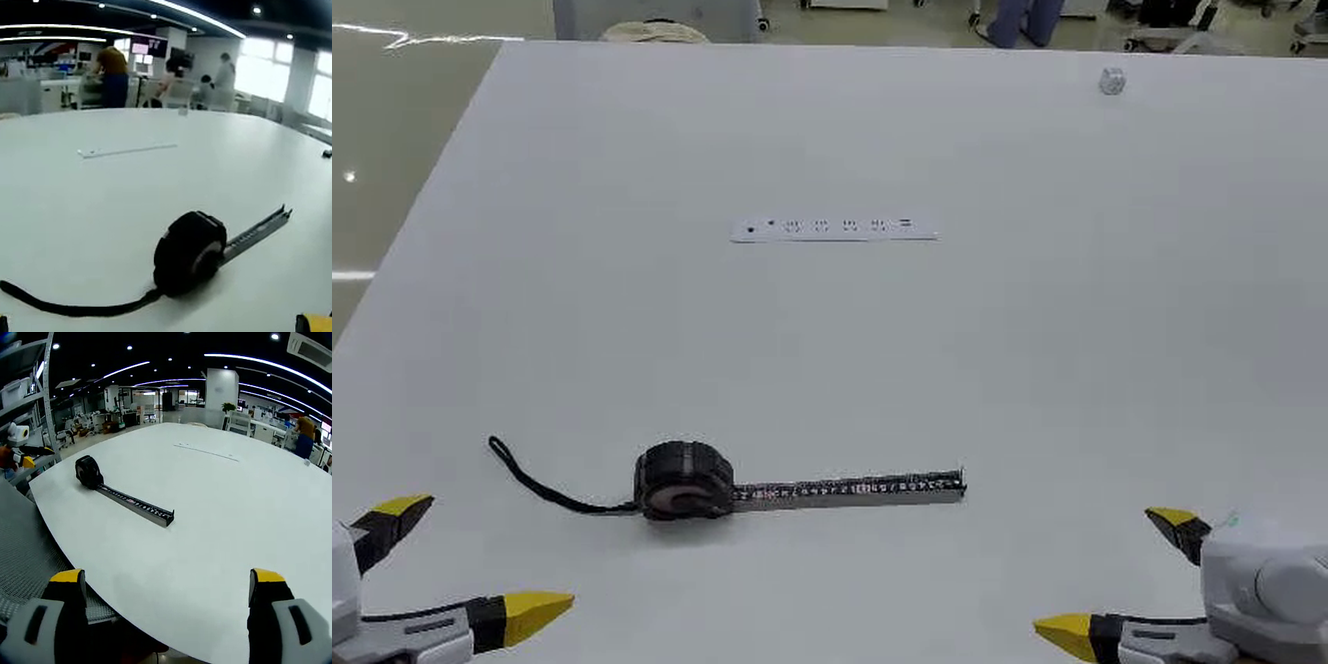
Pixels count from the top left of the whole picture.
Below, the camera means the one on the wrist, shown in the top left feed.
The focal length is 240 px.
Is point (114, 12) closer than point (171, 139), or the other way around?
point (171, 139)

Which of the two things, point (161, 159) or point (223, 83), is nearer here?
point (161, 159)

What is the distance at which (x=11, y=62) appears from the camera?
4314mm

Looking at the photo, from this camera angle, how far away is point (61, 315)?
0.630 feet

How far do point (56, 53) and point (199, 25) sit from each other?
147.90 inches

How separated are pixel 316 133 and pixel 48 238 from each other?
3182 millimetres

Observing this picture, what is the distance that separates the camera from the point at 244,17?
4712 mm

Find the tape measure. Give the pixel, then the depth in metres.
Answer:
(188, 249), 0.222 metres

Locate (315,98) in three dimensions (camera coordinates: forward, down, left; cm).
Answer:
(431.8, -153.1, -309.8)

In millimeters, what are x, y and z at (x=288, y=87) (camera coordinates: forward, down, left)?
(4733, -1805, -2677)

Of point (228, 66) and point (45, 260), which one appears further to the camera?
point (228, 66)

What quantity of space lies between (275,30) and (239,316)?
6056 millimetres

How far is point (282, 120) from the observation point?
488.1 cm

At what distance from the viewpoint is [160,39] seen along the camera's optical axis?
3.652 meters

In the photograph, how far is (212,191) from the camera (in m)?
0.502

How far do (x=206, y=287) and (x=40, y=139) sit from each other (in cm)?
63.9

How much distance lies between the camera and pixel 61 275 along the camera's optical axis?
241 mm

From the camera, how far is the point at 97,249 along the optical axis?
292 mm
